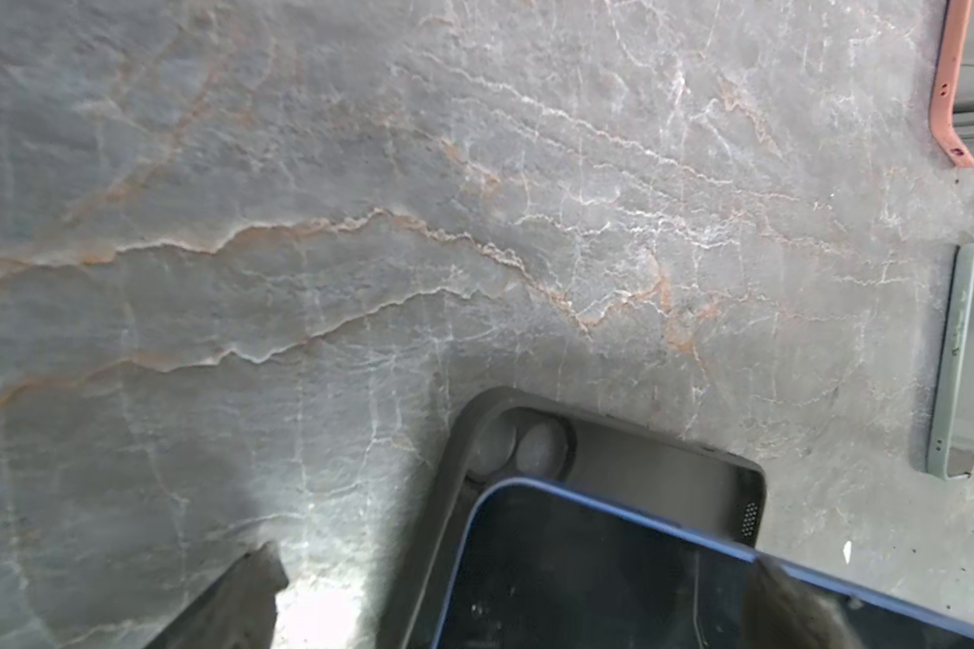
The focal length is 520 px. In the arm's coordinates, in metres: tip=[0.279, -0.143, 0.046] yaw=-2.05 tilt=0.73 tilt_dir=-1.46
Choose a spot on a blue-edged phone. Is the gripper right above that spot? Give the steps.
Blue-edged phone: at (588, 633)
Going straight down, the gripper lands at: (408, 495)
Offset right in the picture ≈ 0.028 m
Offset up in the picture ≈ -0.026 m
Picture right, in the arm's axes = (cos(yaw), sin(yaw)) = (cos(-2.05), sin(-2.05)) = (-0.461, -0.887)
Picture up, in the arm's axes = (-sin(yaw), cos(yaw)) = (0.887, -0.461)
Move = offset right · picture right + offset up · picture up = 0.028 · (-0.461, -0.887) + (-0.026) · (0.887, -0.461) = (-0.036, -0.013) m
Target = tip + move = (0.279, -0.143) + (-0.036, -0.013) = (0.243, -0.156) m
Length of the move = √((-0.036)² + (-0.013)²) = 0.038 m
Lined up (within 0.02 m)? 0.038 ≥ 0.02, so no
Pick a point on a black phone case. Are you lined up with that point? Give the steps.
Black phone case: at (703, 488)
Going straight down, the gripper lands at: (408, 495)
Offset right in the picture ≈ 0.114 m
Offset up in the picture ≈ -0.028 m
Picture right, in the arm's axes = (cos(yaw), sin(yaw)) = (cos(-2.05), sin(-2.05)) = (-0.461, -0.887)
Picture up, in the arm's axes = (-sin(yaw), cos(yaw)) = (0.887, -0.461)
Move = offset right · picture right + offset up · picture up = 0.114 · (-0.461, -0.887) + (-0.028) · (0.887, -0.461) = (-0.077, -0.088) m
Target = tip + move = (0.279, -0.143) + (-0.077, -0.088) = (0.202, -0.231) m
Length of the move = √((-0.077)² + (-0.088)²) = 0.117 m
Lined up (within 0.02 m)? 0.117 ≥ 0.02, so no
